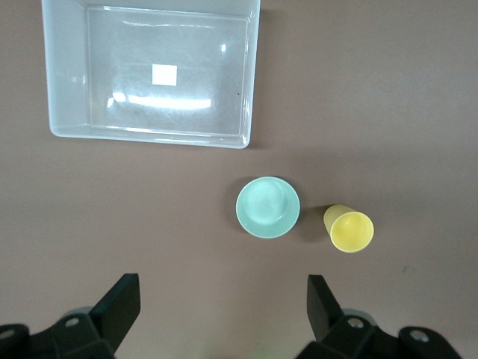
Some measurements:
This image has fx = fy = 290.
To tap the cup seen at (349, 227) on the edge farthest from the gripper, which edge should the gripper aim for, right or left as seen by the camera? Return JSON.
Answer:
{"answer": "right"}
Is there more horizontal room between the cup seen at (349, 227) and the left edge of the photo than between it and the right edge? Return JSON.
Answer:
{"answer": "yes"}
